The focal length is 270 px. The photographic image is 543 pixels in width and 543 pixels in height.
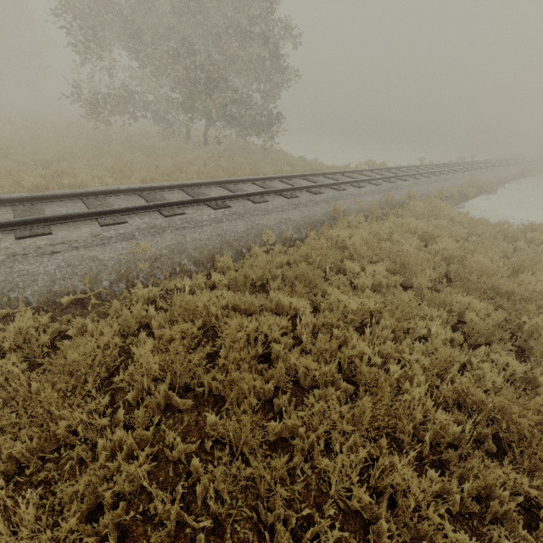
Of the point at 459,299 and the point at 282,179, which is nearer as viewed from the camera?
the point at 459,299

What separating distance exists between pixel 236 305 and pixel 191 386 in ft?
5.51

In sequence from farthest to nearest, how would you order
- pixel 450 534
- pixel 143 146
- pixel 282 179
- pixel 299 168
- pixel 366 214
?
pixel 143 146, pixel 299 168, pixel 282 179, pixel 366 214, pixel 450 534

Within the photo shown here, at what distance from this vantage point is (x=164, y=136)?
19578 millimetres

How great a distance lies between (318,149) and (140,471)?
3268 cm

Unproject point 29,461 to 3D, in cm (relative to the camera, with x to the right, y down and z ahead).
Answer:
(-240, 188, 269)

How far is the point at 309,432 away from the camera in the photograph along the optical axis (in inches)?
124

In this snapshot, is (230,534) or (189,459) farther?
(189,459)

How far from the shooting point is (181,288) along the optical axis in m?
5.31

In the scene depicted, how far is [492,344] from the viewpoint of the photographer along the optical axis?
179 inches

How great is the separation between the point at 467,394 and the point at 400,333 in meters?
1.22

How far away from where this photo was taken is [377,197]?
11.3 meters

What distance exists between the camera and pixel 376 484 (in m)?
2.83

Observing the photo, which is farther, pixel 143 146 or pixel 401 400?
pixel 143 146

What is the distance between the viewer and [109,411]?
3.02m

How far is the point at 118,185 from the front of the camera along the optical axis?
30.2ft

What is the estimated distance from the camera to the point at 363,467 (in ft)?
9.89

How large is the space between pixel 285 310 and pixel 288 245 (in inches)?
108

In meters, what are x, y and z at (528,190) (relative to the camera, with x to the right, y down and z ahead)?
(22.13, -6.99, 23.41)

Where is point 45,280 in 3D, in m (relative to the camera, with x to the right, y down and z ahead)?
(-3.68, 0.15, 4.42)

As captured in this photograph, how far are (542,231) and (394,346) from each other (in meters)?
9.40

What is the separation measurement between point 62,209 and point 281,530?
24.7ft

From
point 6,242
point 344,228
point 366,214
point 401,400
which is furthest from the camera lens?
point 366,214
